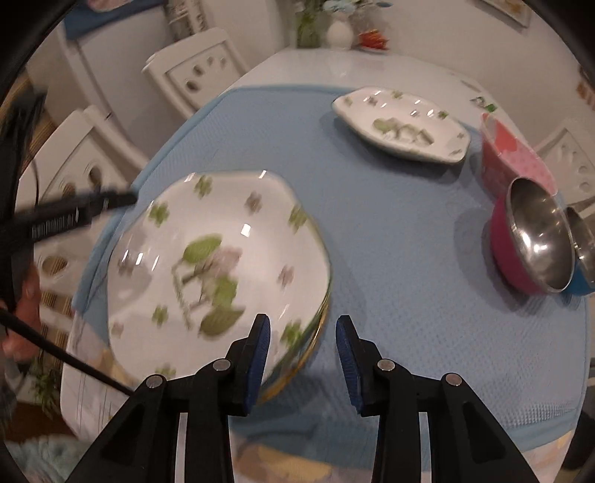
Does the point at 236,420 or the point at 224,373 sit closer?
the point at 224,373

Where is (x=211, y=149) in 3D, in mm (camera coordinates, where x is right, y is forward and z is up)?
(-119, 262, 153)

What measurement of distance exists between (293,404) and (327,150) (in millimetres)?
252

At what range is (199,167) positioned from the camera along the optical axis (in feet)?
0.814

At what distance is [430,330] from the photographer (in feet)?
0.495

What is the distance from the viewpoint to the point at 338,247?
0.615ft

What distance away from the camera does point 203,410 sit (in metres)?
0.050

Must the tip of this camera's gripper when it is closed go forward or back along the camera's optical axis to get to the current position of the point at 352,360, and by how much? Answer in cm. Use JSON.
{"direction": "back", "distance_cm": 4.8}

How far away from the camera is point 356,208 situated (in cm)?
20.2

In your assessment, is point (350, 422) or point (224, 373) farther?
point (350, 422)

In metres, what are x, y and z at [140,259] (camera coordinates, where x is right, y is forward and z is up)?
(-0.142, 0.168, 0.003)

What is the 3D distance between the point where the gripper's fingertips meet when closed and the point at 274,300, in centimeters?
3.6

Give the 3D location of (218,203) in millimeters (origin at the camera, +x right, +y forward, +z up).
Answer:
(-73, 190, 54)

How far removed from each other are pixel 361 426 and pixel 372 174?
23.1 cm

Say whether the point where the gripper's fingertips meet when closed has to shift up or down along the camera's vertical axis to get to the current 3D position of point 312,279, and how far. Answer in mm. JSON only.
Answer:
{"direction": "up", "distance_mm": 27}

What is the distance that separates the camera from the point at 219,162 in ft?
0.811

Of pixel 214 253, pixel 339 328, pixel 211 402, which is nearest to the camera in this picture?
pixel 211 402

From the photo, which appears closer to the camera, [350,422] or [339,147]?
[350,422]

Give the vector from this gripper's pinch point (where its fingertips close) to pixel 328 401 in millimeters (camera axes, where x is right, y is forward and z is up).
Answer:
(19, 8, -59)

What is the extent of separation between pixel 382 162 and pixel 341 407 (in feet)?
0.792

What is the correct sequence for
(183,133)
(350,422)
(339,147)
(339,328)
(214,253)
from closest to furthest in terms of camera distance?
(339,328) → (350,422) → (214,253) → (339,147) → (183,133)

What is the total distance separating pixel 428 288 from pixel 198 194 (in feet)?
0.702

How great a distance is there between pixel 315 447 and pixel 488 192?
0.323 meters

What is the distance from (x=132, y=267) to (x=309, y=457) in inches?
8.23

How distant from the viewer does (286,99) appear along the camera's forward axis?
304 millimetres

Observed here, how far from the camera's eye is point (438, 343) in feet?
0.477

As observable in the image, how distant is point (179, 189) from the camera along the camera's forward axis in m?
0.180
